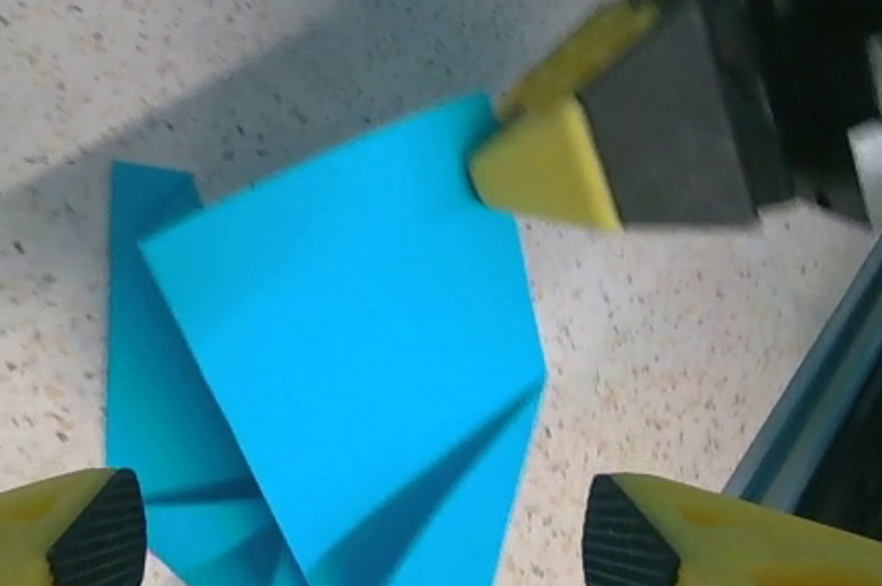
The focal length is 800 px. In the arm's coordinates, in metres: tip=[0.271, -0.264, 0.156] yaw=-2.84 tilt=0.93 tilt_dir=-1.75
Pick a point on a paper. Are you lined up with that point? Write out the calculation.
Paper: at (326, 355)
Spot straight below the gripper: (82, 491)
Gap right in the image ≈ 0.046 m
Gap up in the image ≈ 0.034 m
Image right, in the arm's axes = (cos(yaw), sin(yaw)) = (cos(-2.84), sin(-2.84)) = (-0.955, -0.297)
Image up, in the arm's axes = (-sin(yaw), cos(yaw)) = (0.297, -0.955)
Move = gap right × image right + gap up × image up = 0.046 × (-0.955, -0.297) + 0.034 × (0.297, -0.955) = (-0.034, -0.046) m
New position = tip + move = (0.271, -0.264) + (-0.034, -0.046) = (0.237, -0.310) m
Distance to move = √((-0.034)² + (-0.046)²) = 0.057 m
Lined up (within 0.02 m)? 0.057 ≥ 0.02, so no
